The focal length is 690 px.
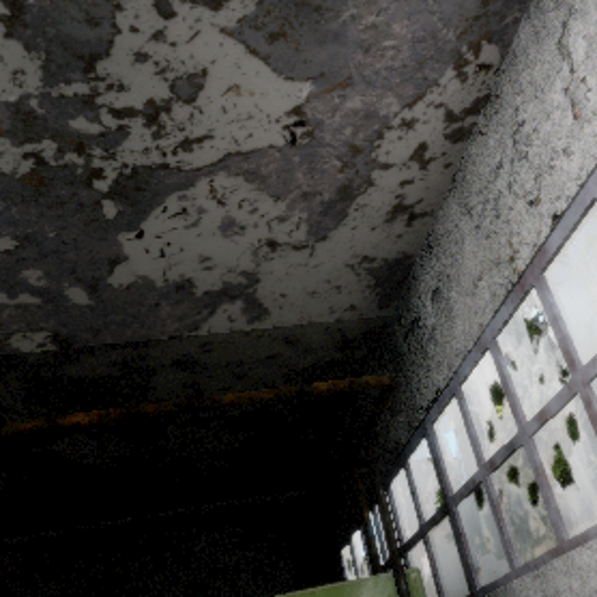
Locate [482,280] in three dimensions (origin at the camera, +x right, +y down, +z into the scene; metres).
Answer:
(2.11, -0.21, 7.61)

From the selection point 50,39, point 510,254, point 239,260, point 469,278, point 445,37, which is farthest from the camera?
point 239,260

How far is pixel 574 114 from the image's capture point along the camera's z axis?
5.62 meters

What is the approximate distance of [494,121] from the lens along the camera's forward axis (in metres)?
6.98

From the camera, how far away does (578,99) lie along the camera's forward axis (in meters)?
5.54

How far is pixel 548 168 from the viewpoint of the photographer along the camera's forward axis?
6077 millimetres

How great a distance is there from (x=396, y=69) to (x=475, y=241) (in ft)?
7.21

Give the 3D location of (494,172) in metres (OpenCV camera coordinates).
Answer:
(2.10, -1.33, 7.09)

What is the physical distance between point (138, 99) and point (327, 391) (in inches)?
128

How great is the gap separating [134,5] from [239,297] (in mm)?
4680

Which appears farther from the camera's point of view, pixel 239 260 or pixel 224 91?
pixel 239 260

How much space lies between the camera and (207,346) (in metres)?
10.7

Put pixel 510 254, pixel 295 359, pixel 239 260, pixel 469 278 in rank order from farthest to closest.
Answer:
pixel 295 359 → pixel 239 260 → pixel 469 278 → pixel 510 254

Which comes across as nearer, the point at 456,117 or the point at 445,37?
the point at 445,37

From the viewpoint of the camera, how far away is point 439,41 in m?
6.37

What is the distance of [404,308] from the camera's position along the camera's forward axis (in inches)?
403

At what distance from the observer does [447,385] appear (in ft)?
29.4

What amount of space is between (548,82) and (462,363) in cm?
371

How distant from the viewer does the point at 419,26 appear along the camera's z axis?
6192mm

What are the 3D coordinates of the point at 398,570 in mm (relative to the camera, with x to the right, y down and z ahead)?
(1102, 2908, 7314)

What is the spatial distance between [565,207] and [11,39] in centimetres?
481

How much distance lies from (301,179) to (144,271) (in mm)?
2399

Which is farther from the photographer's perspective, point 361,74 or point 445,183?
point 445,183
